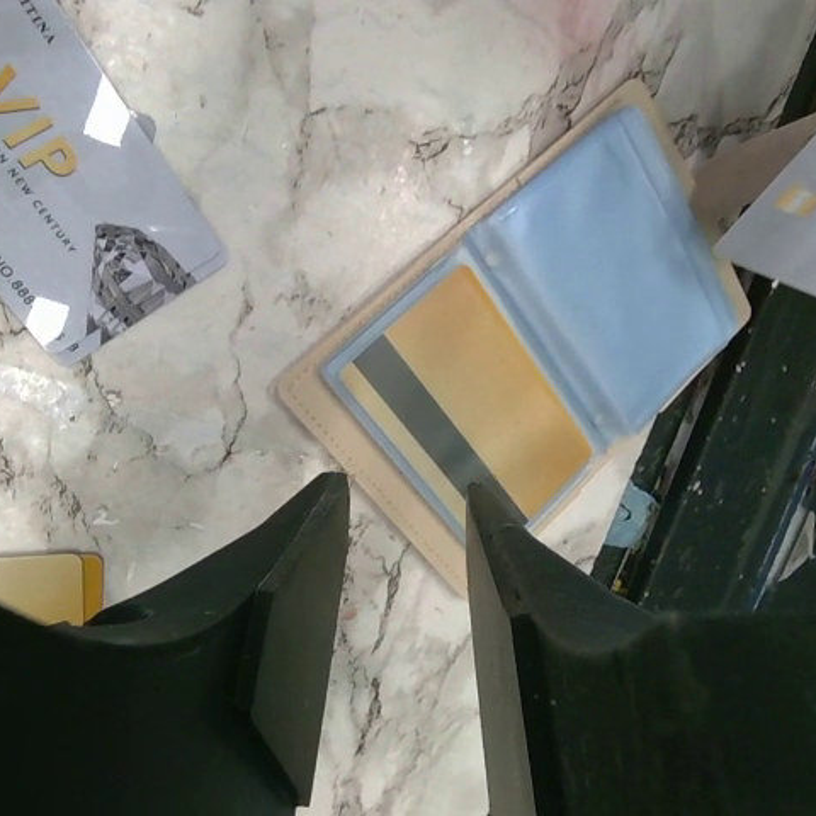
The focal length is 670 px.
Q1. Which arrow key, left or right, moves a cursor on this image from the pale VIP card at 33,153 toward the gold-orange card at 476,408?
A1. right

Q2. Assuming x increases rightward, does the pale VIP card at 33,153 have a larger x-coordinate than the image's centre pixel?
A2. no

